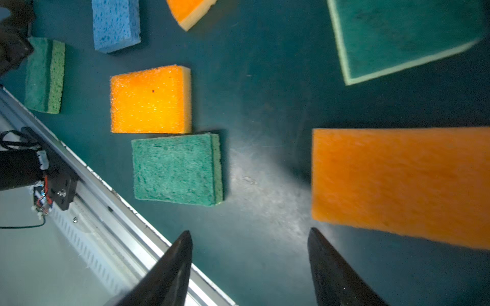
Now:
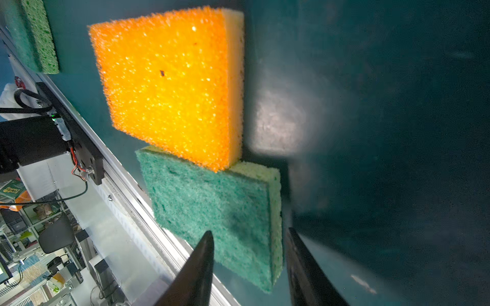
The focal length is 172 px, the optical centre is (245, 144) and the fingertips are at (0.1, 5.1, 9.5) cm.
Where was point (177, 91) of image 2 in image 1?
[159, 98]
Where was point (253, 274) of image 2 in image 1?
[204, 197]
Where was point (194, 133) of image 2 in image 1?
[167, 116]
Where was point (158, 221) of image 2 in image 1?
[138, 195]
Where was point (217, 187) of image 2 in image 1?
[186, 145]
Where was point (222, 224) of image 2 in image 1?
[187, 169]
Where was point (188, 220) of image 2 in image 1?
[163, 180]
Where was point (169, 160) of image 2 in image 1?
[157, 139]
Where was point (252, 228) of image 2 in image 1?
[203, 162]
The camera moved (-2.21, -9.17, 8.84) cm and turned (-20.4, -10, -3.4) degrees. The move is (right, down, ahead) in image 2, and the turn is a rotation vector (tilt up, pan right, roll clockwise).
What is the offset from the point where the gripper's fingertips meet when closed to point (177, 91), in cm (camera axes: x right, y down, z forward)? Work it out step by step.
Match in image 1: (159, 98)
Lens distortion: small, but non-square pixels can throw off triangulation
Estimated depth ≈ 8.4 cm
Right of the camera ≈ -3.3 cm
Down from the camera ≈ -2.4 cm
From the fingertips = (right, down, depth) - fingertips = (-3.3, -2.4, 8.4) - (0.1, 5.1, 9.5) = (-3.4, -7.5, -1.1) cm
Is that point where the fingertips would close? no
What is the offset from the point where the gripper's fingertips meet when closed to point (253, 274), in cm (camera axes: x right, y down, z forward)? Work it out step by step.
Match in image 1: (204, 197)
Lens distortion: small
Without the rotation = (204, 197) rotated by (20.4, 10, 3.4) degrees = (235, 132)
Disparity in y = 132 - 274 = -142 px
Pixels from centre = 132 - 144 = -12 px
Depth = (focal length · move down - pixels from centre · move ahead) / disparity = (172 · (-9.17) - (-12) · 8.84) / (-142) = (-1577.24 - (-106.08)) / (-142) = -1471.16 / (-142) = 10.4 cm
Right of the camera ≈ 0.5 cm
Down from the camera ≈ 7.4 cm
From the fingertips = (right, down, depth) - fingertips = (0.5, 7.4, 10.4) - (0.1, 5.1, 9.5) = (0.4, 2.3, 0.9) cm
Is that point where the fingertips would close? no
